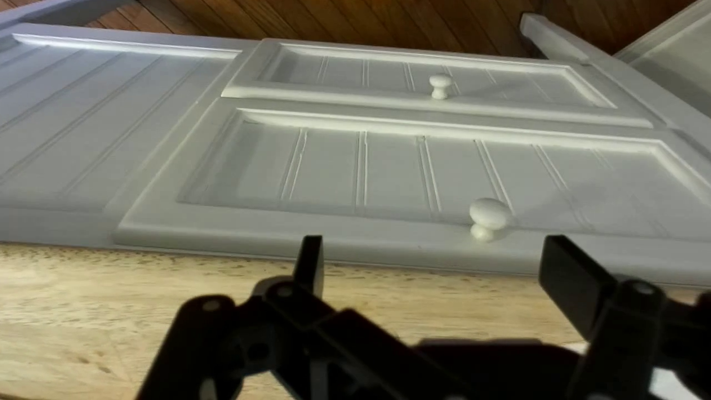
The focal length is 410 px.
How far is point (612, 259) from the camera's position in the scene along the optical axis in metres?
0.260

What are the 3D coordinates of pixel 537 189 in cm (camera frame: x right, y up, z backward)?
(14.6, 1.0, -33.2)

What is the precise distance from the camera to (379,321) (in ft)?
0.732

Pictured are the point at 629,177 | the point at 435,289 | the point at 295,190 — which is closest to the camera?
the point at 435,289

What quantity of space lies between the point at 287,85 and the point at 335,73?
97 mm

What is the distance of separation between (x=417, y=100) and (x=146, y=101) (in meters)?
0.293

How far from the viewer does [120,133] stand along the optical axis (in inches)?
15.25

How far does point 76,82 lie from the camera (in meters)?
0.474

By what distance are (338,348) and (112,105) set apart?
1.487ft

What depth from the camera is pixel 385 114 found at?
0.399 metres

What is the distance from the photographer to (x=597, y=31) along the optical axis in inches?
35.48

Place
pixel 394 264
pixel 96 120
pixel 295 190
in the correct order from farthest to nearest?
pixel 96 120 → pixel 295 190 → pixel 394 264

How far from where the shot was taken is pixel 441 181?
0.330 m

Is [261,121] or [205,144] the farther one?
[261,121]

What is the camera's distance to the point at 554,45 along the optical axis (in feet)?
2.425

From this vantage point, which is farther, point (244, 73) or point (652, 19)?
point (652, 19)

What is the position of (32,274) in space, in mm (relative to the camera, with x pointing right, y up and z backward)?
(-169, -38, -211)

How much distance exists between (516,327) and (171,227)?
0.697 ft

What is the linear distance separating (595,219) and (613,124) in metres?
0.184

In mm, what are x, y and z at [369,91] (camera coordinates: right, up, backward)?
(12, 119, -442)

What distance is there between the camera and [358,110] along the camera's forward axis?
40.6 centimetres

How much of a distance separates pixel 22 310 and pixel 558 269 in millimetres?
270

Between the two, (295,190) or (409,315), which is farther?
(295,190)
